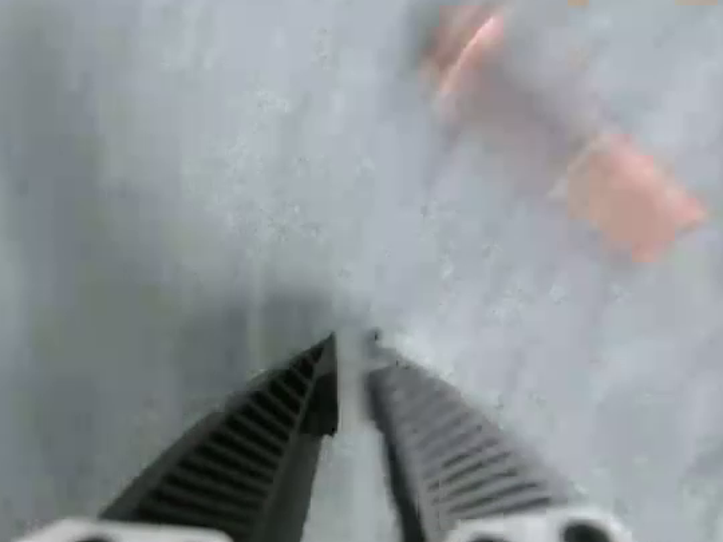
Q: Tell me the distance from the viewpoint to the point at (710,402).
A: 6.7 in.
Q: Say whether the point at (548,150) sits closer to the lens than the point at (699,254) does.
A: No.
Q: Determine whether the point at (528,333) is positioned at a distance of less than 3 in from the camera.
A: No.
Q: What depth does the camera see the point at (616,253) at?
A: 7.6 in.
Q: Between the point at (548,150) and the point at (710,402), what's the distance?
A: 3.9 in.
